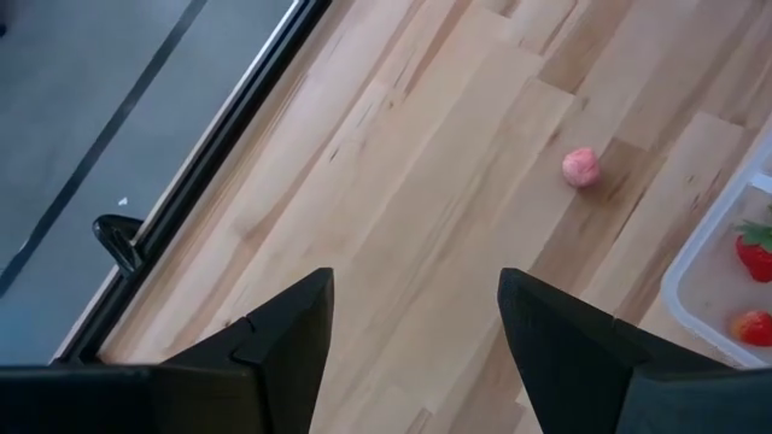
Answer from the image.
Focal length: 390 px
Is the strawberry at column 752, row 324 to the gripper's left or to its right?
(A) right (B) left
(A)
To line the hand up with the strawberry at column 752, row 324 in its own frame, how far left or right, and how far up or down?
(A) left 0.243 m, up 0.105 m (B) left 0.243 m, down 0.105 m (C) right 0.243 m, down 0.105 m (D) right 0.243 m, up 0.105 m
(C)
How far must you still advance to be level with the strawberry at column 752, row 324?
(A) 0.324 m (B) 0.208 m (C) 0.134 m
(C)
